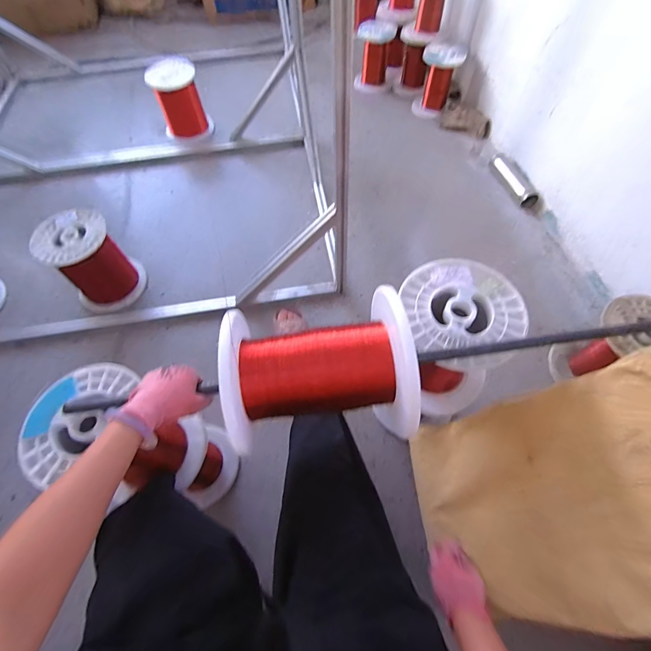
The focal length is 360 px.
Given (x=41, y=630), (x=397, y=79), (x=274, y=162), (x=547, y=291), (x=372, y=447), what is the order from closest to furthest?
(x=41, y=630) < (x=372, y=447) < (x=547, y=291) < (x=274, y=162) < (x=397, y=79)

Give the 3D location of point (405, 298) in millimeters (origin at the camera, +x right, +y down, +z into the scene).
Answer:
(133, -45, 591)

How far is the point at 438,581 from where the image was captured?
50.7 cm

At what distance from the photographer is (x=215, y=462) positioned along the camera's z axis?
2.818ft

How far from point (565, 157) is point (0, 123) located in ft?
7.883

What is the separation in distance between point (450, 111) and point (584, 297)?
0.987 m

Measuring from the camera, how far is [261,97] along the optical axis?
1381 millimetres

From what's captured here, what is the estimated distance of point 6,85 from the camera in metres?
1.748

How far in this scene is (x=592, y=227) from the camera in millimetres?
1041

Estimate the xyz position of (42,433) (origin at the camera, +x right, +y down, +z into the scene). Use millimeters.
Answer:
(-393, 149, 498)

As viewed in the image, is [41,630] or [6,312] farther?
[6,312]

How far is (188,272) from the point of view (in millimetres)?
1233

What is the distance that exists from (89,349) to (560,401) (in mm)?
1170

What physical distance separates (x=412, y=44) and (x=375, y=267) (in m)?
1.098

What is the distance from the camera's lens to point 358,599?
0.423 meters

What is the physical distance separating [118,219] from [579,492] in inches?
58.80

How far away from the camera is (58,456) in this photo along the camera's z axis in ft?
1.577

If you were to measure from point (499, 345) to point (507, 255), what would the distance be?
773 mm

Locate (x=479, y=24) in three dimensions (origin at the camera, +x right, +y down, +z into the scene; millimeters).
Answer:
(611, -1197, 1390)

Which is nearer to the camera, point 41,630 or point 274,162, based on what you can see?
point 41,630

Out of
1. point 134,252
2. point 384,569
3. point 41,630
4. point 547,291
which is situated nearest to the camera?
point 41,630

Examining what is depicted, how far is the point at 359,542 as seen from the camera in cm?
48.1

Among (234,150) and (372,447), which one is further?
(234,150)
